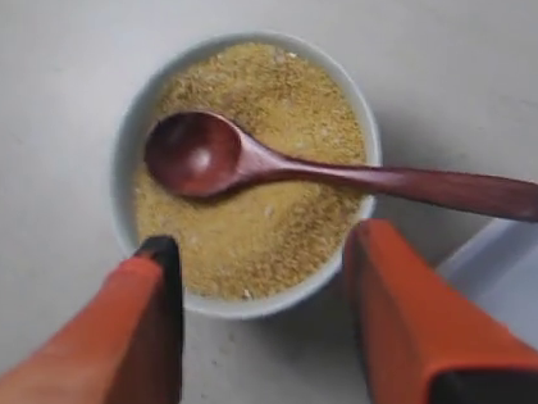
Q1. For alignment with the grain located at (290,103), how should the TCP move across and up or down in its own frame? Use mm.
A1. right by 13 and down by 22

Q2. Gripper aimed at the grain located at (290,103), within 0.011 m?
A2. No.

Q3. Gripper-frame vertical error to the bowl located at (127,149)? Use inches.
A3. down by 1.8

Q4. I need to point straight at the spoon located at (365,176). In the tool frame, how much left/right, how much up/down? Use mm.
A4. right by 40 and down by 36

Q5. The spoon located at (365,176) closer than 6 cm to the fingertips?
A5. No.

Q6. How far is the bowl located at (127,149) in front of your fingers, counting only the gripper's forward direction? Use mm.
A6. 166

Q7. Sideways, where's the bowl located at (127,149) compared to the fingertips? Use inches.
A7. left by 2.4

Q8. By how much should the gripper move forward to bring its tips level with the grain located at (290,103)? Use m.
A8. 0.164

